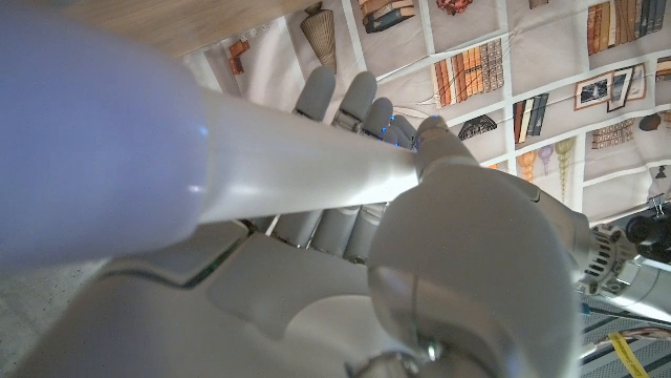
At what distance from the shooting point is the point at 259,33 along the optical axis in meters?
0.506

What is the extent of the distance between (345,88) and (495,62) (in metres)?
0.386

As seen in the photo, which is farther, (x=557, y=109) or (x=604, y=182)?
(x=604, y=182)

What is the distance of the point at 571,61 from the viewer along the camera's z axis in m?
0.605

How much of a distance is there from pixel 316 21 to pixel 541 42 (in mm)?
563

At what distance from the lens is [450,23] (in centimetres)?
55.1

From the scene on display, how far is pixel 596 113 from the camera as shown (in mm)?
656

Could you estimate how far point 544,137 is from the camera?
26.11 inches

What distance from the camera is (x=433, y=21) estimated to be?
0.546 m

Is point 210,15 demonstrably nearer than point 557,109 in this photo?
Yes

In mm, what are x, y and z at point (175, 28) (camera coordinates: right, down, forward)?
(-271, -257, 386)

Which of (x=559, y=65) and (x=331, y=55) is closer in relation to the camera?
(x=331, y=55)

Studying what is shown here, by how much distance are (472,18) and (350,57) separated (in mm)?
302

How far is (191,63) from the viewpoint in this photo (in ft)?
1.668

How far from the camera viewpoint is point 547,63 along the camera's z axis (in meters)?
0.601

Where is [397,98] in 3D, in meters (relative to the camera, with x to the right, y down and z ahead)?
(0.147, -0.230, 0.587)

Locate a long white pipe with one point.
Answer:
(294,172)

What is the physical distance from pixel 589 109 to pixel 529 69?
0.226 meters
